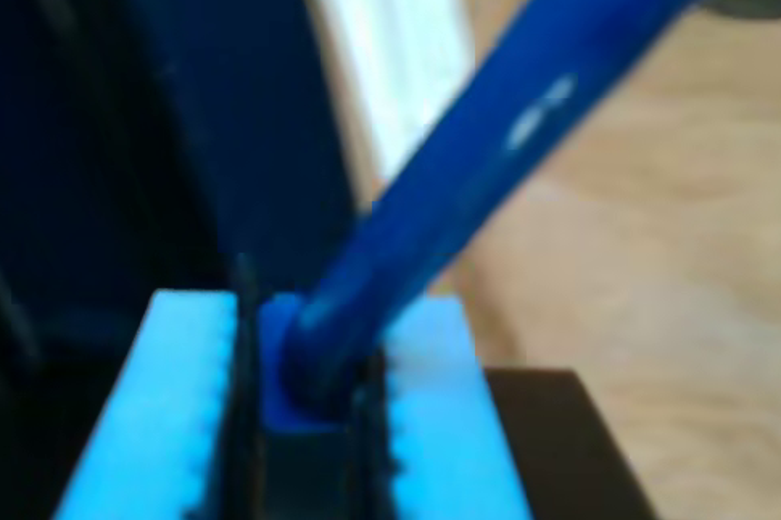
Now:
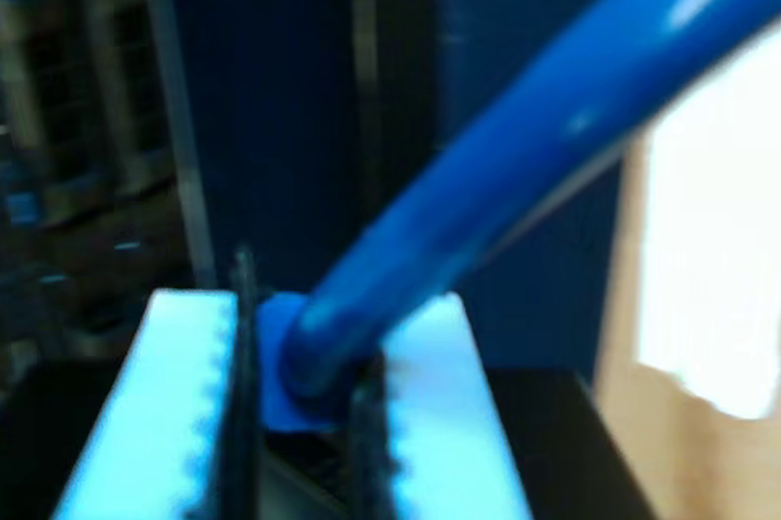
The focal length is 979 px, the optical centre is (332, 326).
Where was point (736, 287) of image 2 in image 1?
[413, 119]
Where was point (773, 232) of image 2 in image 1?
[422, 61]
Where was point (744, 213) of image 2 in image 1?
[395, 53]
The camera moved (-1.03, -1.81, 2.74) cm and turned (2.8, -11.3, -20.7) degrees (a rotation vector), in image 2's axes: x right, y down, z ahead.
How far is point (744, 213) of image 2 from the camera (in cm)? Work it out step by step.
In image 1: (395, 53)
Lens distortion: small
Corrected for the turn = (395, 53) rotated by (-2.8, 11.3, 20.7) degrees = (676, 169)
Disparity in x = 676 − 744 = -68 px
Pixels from centre = 676 − 332 = 344 px
Depth = (focal length × move right − pixels from centre × move ahead) / disparity = (979 × (-1.03) − 344 × 2.74) / (-68) = (-1008.37 − 942.56) / (-68) = -1950.93 / (-68) = 28.7 cm
